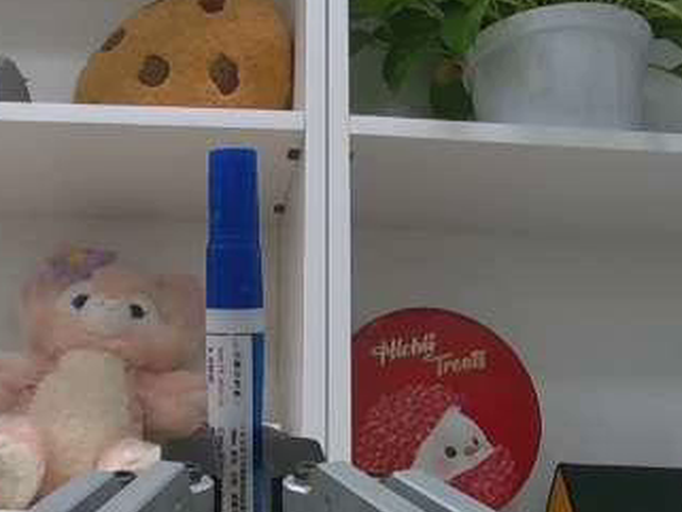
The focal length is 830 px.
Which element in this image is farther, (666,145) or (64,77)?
(64,77)

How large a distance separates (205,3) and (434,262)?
0.353m

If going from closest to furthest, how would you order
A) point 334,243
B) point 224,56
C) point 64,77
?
point 334,243 → point 224,56 → point 64,77

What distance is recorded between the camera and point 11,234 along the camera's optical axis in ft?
2.707

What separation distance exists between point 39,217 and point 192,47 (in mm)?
241

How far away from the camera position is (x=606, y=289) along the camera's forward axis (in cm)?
90.8

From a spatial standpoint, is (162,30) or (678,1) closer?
(678,1)

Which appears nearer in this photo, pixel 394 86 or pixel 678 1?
pixel 678 1

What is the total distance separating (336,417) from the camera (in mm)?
608

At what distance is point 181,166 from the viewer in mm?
726

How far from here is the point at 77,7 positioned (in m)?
0.914

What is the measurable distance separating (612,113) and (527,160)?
0.083m

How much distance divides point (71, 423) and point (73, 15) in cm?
48.8

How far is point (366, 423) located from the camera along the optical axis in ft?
2.518

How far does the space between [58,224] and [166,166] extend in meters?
0.184

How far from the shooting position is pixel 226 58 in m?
0.771

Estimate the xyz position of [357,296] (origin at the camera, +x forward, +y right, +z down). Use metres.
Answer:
(0.864, 0.015, 0.041)

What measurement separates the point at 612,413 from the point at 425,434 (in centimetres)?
21.7

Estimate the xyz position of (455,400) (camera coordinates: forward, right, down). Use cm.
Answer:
(78.1, 10.1, 13.2)

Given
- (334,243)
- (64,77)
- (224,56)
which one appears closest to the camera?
(334,243)

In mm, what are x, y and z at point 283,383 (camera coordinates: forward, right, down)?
(720, -50, 110)

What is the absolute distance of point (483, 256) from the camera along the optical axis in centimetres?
89.7

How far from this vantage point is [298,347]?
2.148 feet
